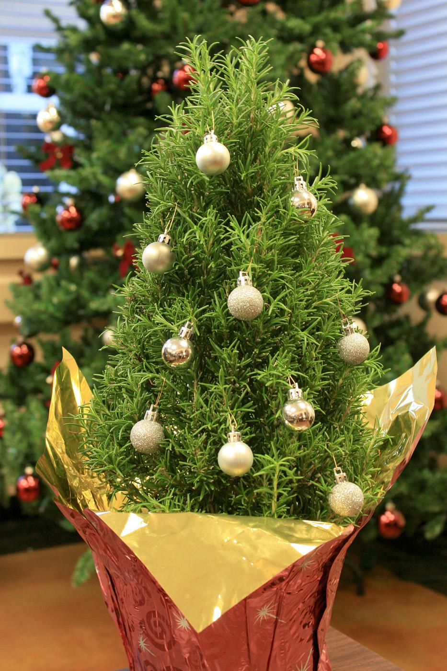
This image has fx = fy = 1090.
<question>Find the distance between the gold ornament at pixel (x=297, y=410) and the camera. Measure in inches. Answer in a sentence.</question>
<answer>From the lens, the gold ornament at pixel (x=297, y=410) is about 37.0 inches away.</answer>
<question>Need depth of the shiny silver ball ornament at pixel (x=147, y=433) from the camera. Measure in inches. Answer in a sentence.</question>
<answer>The z-distance from the camera to the shiny silver ball ornament at pixel (x=147, y=433) is 38.7 inches.</answer>
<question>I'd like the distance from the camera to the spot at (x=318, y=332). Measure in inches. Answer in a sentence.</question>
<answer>In camera coordinates, the spot at (x=318, y=332) has a depth of 40.1 inches.</answer>
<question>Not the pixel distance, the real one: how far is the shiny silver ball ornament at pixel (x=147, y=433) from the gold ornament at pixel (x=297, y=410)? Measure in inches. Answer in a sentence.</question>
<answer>The distance separating the shiny silver ball ornament at pixel (x=147, y=433) and the gold ornament at pixel (x=297, y=410) is roughly 5.5 inches.</answer>
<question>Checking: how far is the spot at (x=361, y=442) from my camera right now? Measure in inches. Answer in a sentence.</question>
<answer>As far as I can tell, the spot at (x=361, y=442) is 41.5 inches from the camera.</answer>
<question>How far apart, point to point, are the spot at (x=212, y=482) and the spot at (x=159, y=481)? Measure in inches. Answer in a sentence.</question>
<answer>The distance of the spot at (x=212, y=482) from the spot at (x=159, y=481) is about 1.9 inches.</answer>
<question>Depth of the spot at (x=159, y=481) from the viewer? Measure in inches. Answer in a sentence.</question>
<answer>From where the picture was taken, the spot at (x=159, y=481) is about 39.8 inches away.</answer>
